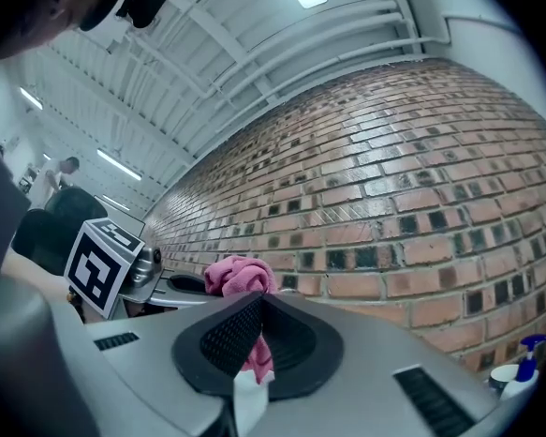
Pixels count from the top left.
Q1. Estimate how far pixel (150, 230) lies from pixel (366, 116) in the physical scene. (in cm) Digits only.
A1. 284.8

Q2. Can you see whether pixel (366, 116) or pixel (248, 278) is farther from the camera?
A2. pixel (366, 116)

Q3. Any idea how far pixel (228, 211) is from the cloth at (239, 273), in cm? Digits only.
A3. 57.1

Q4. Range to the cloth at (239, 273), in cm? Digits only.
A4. 13.6

